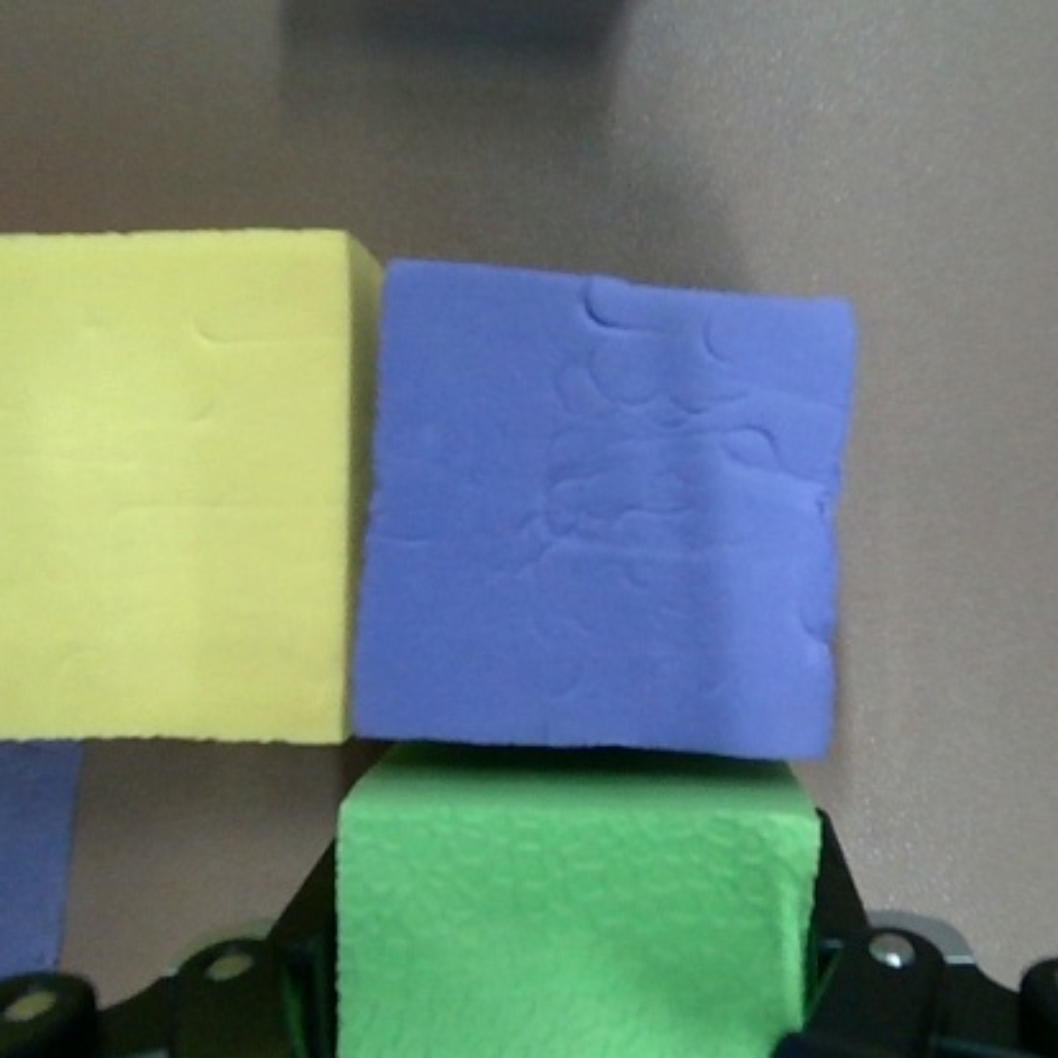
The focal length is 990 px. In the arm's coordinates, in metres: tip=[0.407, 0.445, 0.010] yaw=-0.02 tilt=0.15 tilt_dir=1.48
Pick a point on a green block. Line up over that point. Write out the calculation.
Green block: at (576, 926)
Spot straight below the gripper: (589, 854)
Gap right in the image: about 0.001 m
Gap up in the image: about 0.006 m, after correcting for the viewing angle (in raw pixels, the point is below the landing spot)
Image right, in the arm's axes = (cos(yaw), sin(yaw)) = (cos(-0.02), sin(-0.02)) = (1.000, -0.020)
Image up, in the arm's axes = (-sin(yaw), cos(yaw)) = (0.020, 1.000)
Move = gap right * image right + gap up * image up = 0.001 * (1.000, -0.020) + 0.006 * (0.020, 1.000) = (0.001, 0.006) m
New position = tip + move = (0.407, 0.445) + (0.001, 0.006) = (0.408, 0.451) m
Length of the move = sqrt(0.001^2 + 0.006^2) = 0.006 m
Lined up already (within 0.02 m)? 0.006 < 0.02, so yes
